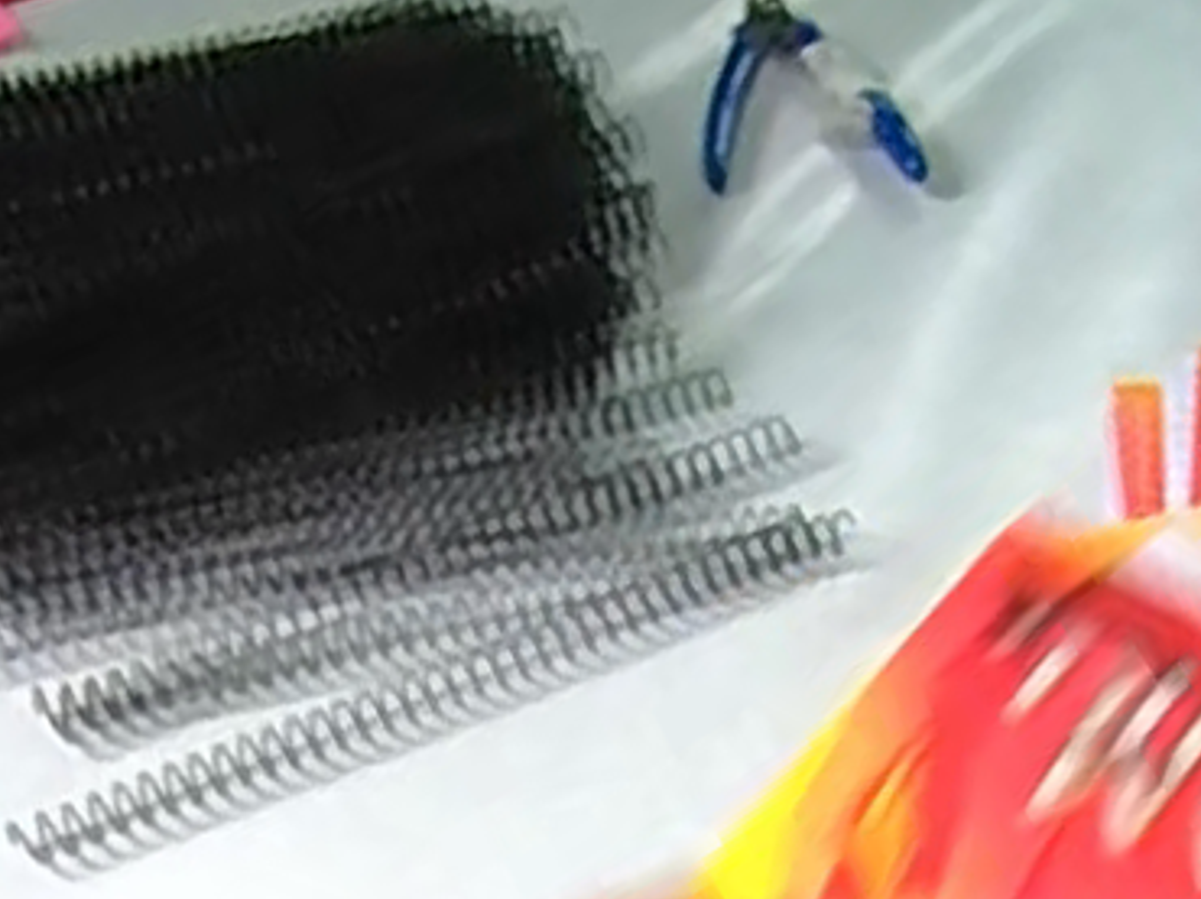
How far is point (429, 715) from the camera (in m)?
0.488
